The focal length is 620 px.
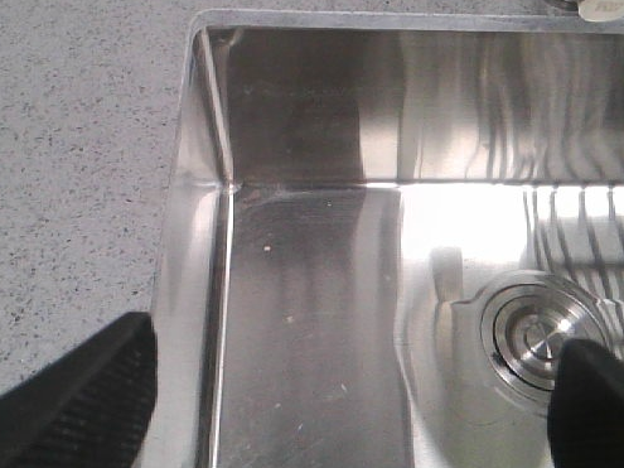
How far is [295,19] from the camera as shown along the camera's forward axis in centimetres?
40.1

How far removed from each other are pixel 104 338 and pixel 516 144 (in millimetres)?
516

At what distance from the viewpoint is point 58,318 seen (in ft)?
1.017

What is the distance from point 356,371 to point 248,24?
28.3 centimetres

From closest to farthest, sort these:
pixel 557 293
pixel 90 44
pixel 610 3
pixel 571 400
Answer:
pixel 571 400, pixel 610 3, pixel 90 44, pixel 557 293

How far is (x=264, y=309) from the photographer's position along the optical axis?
53.2 centimetres

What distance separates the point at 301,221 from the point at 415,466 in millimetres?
227

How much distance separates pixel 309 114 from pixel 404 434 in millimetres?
260

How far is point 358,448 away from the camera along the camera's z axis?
1.614 feet

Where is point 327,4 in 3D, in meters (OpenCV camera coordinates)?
(0.011, -0.170, 0.449)

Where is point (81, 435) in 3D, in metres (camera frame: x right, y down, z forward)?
(-0.031, 0.027, 0.088)

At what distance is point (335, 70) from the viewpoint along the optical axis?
1.501 ft

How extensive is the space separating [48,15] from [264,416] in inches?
12.50

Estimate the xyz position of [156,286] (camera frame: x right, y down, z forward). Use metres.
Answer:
(-0.074, 0.025, 0.304)

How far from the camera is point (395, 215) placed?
0.588 m

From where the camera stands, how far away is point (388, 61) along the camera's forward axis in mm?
452

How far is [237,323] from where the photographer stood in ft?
1.671

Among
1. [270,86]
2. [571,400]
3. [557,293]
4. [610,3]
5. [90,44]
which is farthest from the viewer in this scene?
[557,293]

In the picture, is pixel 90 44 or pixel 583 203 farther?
pixel 583 203

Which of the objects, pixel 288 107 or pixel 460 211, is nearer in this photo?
pixel 288 107

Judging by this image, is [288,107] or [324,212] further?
[324,212]

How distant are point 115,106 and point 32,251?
10.5cm

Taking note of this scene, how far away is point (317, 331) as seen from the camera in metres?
0.528
